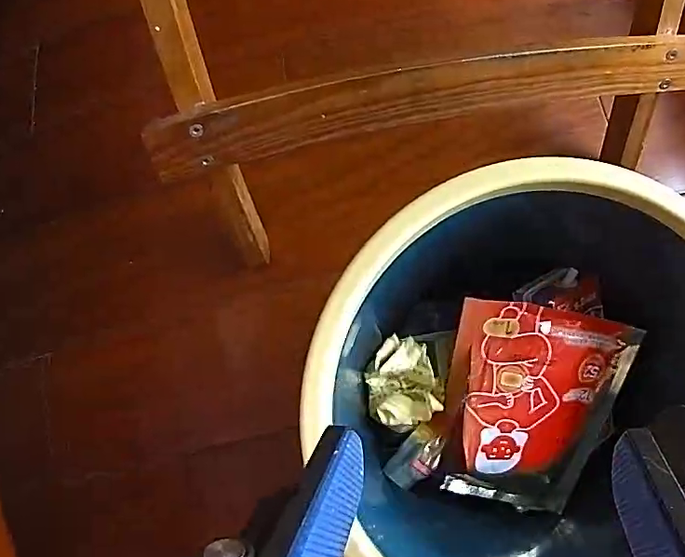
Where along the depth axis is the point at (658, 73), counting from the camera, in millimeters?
approximately 365 millimeters

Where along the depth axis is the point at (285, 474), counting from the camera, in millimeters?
approximately 544 millimeters

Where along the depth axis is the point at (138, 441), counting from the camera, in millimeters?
approximately 558 millimeters

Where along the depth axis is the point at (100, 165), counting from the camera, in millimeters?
approximately 612 millimeters

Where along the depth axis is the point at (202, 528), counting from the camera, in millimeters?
approximately 541 millimeters

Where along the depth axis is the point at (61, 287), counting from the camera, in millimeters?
approximately 595 millimeters

